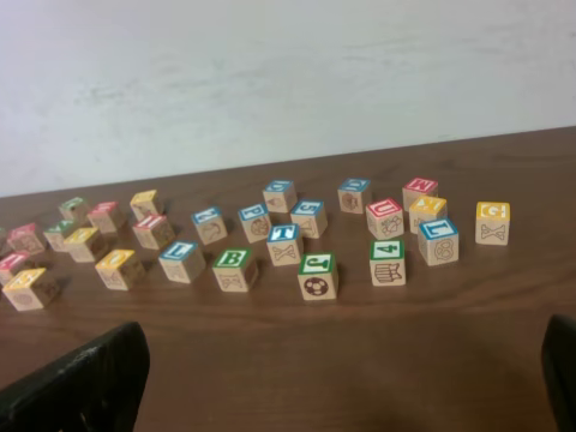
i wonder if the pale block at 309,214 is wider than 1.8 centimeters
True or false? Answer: True
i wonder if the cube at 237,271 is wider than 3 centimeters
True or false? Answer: True
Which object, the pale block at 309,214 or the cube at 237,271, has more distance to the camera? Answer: pale block
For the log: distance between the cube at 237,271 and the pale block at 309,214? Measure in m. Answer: 0.10
